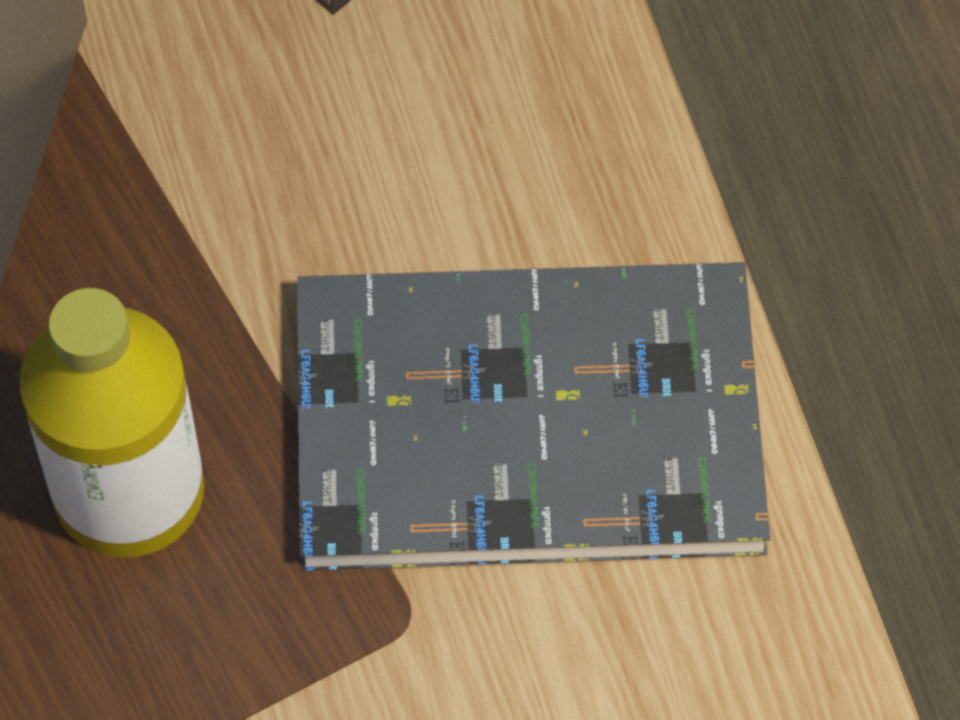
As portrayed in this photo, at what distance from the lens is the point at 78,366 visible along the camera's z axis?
1157 mm

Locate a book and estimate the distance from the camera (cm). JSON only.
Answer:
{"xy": [528, 417], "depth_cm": 128.6}

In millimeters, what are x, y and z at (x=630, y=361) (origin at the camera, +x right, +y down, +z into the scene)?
(66, 1, 1299)

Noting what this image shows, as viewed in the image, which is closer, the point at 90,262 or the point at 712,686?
the point at 712,686

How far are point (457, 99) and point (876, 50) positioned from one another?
8.87 inches

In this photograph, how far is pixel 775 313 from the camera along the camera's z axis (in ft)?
5.958

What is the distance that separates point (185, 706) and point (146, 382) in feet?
0.492

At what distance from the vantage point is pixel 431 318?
130.9 cm

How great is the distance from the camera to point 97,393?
1168mm

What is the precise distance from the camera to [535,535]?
1.260 metres

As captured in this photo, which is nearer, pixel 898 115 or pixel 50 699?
pixel 50 699

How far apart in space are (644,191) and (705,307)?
7.7 cm

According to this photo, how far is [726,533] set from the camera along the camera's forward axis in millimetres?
1260

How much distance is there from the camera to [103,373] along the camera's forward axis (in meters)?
1.164

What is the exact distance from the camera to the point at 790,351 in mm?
1803

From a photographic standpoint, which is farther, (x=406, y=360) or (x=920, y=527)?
(x=920, y=527)

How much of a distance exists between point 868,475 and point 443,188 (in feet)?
1.419

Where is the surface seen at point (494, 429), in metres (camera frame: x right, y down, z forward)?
(0.006, 0.030, 1.283)
